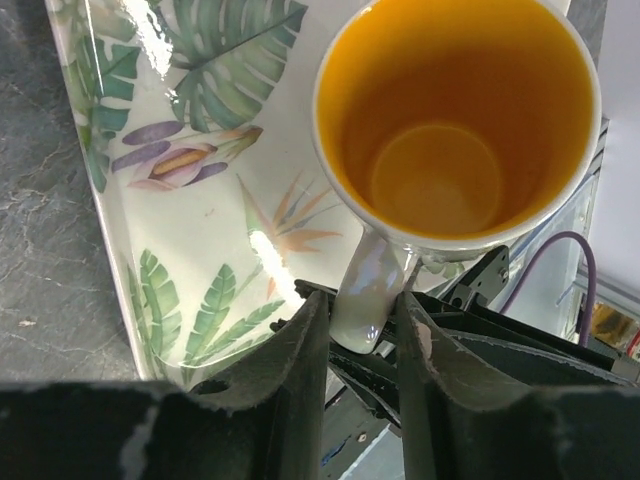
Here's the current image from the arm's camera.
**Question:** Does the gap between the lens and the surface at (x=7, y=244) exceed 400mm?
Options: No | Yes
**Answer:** No

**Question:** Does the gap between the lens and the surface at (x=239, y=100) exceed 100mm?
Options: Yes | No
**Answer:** Yes

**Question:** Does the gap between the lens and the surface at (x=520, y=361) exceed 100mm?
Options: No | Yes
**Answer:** Yes

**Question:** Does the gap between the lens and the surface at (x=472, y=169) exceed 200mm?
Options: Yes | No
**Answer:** No

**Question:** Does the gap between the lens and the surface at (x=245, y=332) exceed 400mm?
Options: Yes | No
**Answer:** No

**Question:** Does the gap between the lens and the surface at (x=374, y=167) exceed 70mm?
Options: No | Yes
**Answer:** Yes

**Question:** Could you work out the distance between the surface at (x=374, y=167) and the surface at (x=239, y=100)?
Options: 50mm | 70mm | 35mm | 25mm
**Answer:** 70mm

